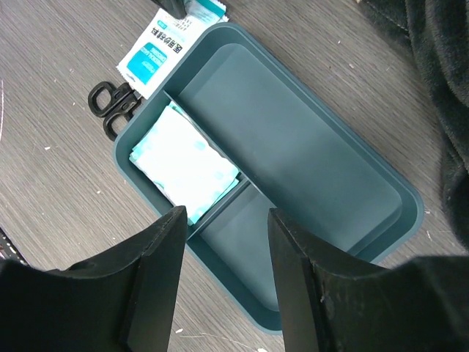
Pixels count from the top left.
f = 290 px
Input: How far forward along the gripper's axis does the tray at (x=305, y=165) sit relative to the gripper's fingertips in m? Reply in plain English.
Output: About 0.078 meters.
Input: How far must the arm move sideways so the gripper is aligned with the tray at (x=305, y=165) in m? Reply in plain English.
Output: Roughly 0.063 meters right.
